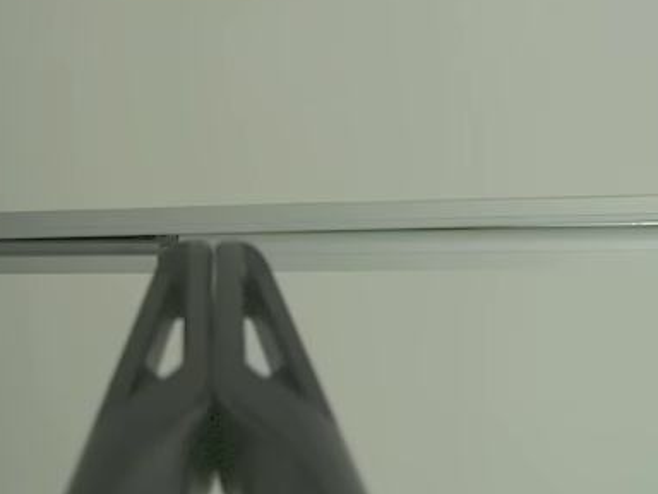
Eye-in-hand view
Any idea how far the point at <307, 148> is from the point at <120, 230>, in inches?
approx 7.2 inches
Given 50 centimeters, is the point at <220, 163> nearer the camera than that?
No
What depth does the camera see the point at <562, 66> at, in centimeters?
Roughly 71.3 centimeters from the viewpoint.
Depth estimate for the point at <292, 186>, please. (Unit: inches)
It's about 29.1 inches away.
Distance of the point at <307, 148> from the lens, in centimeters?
Around 72.2 centimeters.
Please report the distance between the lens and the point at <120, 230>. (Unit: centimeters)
74.3 centimeters, roughly.
